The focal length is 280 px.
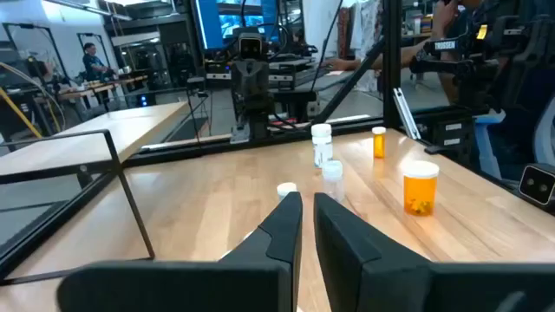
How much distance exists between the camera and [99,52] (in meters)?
4.122

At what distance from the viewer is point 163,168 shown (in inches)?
27.01

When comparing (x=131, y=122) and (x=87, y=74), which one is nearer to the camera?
(x=131, y=122)

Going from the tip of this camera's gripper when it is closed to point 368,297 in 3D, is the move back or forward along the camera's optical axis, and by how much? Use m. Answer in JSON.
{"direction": "back", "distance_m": 0.055}

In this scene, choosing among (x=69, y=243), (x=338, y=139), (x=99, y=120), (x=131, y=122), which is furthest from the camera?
(x=338, y=139)

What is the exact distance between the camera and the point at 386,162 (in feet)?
1.843

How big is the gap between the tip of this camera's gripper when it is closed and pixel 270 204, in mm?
360

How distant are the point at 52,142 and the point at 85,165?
17.7 centimetres

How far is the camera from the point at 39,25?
149.44 inches

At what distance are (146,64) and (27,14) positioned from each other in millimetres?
1576

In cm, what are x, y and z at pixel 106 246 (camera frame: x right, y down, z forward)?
(-25.6, 12.9, 41.0)

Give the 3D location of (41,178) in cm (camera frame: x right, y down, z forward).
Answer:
(-26.9, 2.1, 31.3)

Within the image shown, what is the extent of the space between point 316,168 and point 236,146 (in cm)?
26.1

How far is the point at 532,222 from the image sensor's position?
1.133 feet

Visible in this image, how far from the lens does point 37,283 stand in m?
0.351

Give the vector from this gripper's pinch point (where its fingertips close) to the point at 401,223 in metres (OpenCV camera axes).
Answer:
(0.155, 0.067, 0.268)

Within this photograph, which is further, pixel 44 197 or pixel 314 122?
pixel 314 122

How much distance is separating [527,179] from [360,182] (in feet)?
0.755

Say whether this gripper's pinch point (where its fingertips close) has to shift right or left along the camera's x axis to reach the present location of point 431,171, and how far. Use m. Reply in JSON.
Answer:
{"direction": "right", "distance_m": 0.189}

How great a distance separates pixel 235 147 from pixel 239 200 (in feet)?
0.908

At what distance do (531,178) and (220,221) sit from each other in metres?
0.442

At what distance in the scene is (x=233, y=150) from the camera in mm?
747

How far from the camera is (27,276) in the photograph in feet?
1.197

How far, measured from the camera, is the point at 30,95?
388.5cm

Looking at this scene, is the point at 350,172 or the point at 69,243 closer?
the point at 69,243

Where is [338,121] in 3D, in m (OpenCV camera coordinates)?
(0.172, -0.109, 0.815)

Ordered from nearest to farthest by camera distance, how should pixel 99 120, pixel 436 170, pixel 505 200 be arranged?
pixel 436 170 < pixel 505 200 < pixel 99 120
